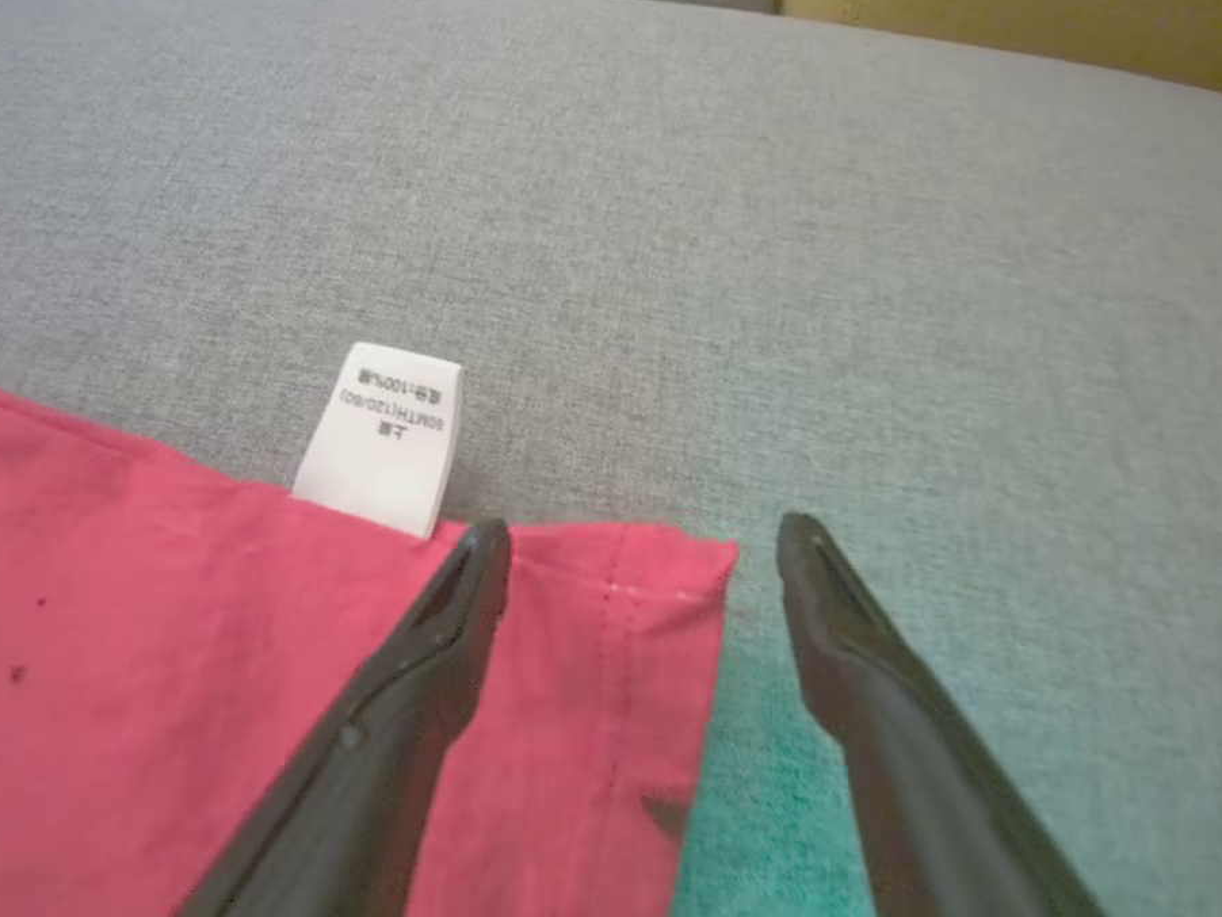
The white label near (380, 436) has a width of 3 cm.
